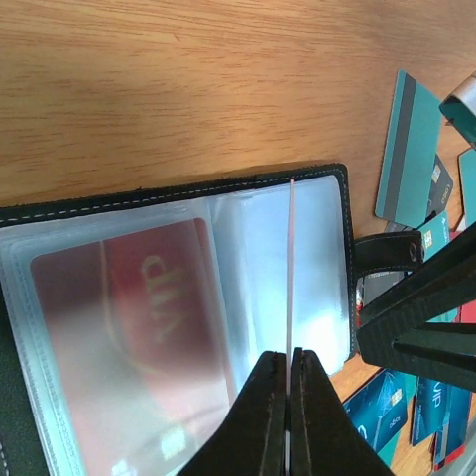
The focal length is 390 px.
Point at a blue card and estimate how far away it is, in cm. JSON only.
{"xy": [415, 116], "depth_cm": 23.2}
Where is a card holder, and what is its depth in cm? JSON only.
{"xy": [128, 309], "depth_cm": 12.1}
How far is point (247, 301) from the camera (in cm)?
15.1
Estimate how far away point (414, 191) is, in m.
0.240
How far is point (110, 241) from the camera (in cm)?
11.6
